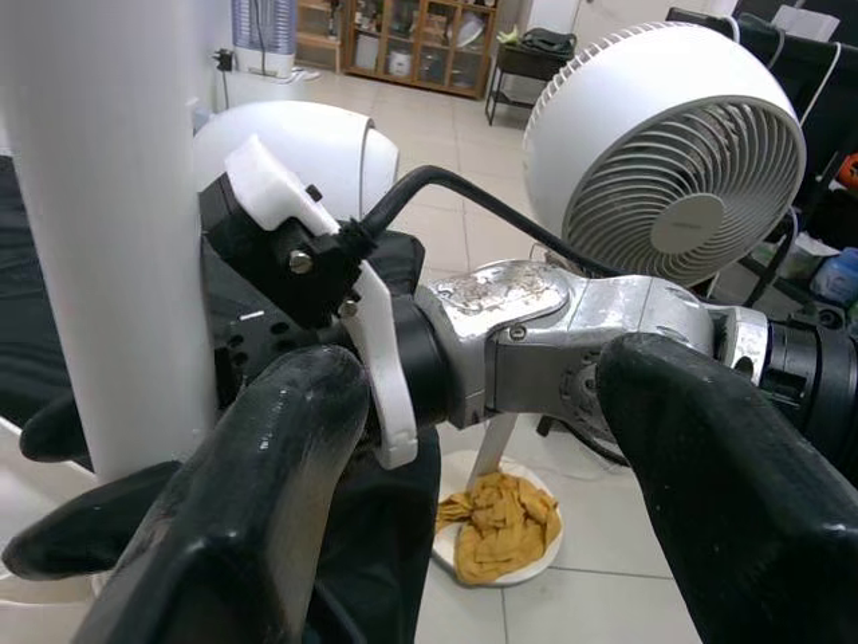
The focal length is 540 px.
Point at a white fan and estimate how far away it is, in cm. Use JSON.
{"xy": [670, 175], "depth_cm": 47.6}
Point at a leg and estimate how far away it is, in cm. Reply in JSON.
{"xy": [106, 240], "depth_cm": 13.3}
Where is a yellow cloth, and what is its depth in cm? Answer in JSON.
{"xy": [503, 517], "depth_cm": 94.7}
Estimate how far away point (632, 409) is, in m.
0.088
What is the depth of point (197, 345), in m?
0.161
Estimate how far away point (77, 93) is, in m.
0.116
